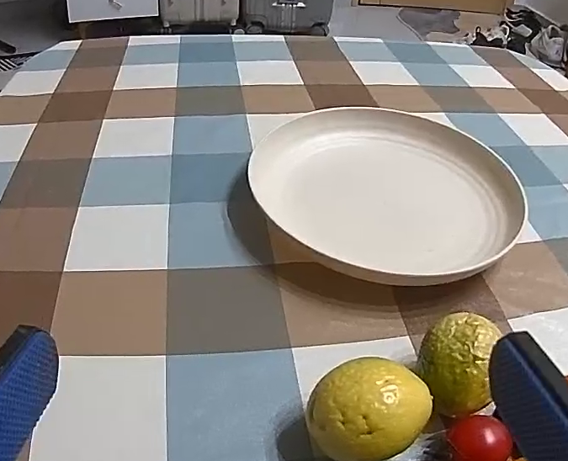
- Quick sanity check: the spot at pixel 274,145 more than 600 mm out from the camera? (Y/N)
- N
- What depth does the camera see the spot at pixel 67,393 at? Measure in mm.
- 271 mm
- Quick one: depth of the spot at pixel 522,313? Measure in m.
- 0.338 m
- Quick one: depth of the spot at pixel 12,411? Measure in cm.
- 8.4 cm
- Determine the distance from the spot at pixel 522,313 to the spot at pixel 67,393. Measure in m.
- 0.302 m
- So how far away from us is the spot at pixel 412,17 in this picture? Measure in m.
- 2.764 m
